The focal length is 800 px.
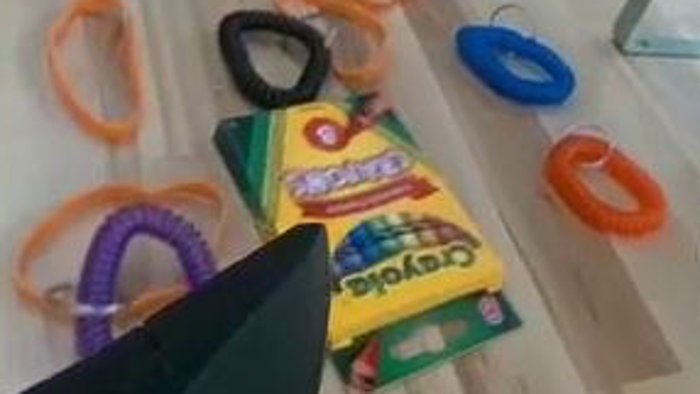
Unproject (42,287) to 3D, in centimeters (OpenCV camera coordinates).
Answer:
(-9.1, 2.6, 25.5)

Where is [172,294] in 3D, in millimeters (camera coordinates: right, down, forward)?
(-54, 30, 260)

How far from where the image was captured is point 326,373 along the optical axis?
0.26m

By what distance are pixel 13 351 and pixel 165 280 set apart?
4.6cm

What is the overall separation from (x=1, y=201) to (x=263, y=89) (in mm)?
104

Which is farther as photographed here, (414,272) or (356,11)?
(356,11)

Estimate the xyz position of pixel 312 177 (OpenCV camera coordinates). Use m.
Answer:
(-0.013, -0.008, 0.295)

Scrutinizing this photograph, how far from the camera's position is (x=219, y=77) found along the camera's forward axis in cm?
33.4

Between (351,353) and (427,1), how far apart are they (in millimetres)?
216

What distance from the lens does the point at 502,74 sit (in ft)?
1.21

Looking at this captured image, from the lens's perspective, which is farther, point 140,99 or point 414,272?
point 140,99

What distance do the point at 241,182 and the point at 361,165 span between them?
4.5 cm

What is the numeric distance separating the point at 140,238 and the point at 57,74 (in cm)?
8.4

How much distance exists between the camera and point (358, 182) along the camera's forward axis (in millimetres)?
298

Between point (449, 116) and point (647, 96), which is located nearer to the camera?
point (449, 116)

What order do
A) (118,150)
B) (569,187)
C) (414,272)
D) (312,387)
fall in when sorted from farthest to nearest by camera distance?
(569,187) > (118,150) > (414,272) > (312,387)

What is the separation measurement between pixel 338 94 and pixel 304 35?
0.03 m

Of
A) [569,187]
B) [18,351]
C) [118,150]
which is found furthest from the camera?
[569,187]

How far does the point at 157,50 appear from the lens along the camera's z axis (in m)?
0.34

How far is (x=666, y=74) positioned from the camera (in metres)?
0.42

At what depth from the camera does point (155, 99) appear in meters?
0.32

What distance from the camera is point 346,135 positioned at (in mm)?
314

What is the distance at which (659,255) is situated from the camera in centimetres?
32.2
